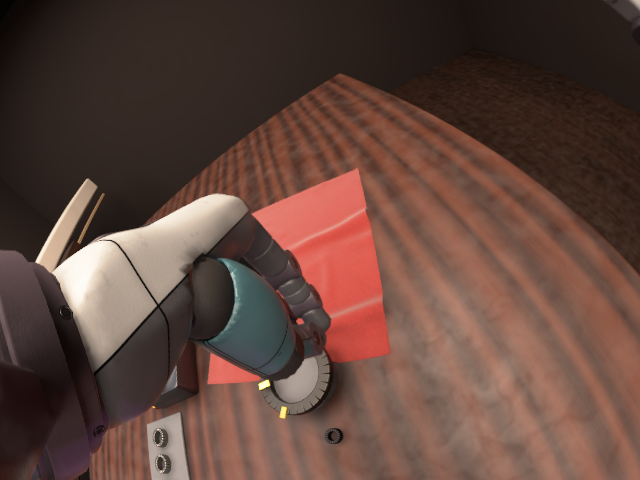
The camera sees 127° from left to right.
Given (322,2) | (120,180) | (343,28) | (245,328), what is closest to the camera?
(245,328)

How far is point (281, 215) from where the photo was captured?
62.2 centimetres

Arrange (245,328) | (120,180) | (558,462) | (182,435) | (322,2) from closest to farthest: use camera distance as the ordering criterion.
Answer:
(245,328) < (558,462) < (182,435) < (322,2) < (120,180)

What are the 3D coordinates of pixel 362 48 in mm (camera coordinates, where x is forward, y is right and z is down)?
(1902, 333, -1501)

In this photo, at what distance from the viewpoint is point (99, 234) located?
7.104ft

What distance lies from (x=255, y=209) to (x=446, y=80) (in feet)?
6.873

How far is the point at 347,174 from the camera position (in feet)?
1.934

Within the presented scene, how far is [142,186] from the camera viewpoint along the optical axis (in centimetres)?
206.8

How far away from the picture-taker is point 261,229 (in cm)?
16.7

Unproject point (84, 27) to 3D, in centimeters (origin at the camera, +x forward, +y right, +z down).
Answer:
(111.4, -162.3, -146.4)

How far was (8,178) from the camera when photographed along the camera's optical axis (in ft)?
4.716

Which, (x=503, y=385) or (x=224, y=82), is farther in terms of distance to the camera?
(x=224, y=82)

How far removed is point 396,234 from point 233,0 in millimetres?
2007

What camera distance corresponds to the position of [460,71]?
1918 mm

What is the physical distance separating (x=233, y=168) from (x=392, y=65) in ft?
6.207

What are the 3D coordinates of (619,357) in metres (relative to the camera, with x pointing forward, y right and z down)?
(0.178, 0.339, 0.133)

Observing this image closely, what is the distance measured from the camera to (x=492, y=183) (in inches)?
15.81

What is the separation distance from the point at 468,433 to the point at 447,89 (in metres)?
2.262

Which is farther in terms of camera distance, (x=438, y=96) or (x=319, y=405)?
(x=438, y=96)

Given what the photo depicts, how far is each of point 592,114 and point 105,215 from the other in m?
3.750

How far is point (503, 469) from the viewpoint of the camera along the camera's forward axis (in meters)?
0.191

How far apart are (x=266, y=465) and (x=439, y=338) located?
0.979 ft

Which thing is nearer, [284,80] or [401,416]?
[401,416]
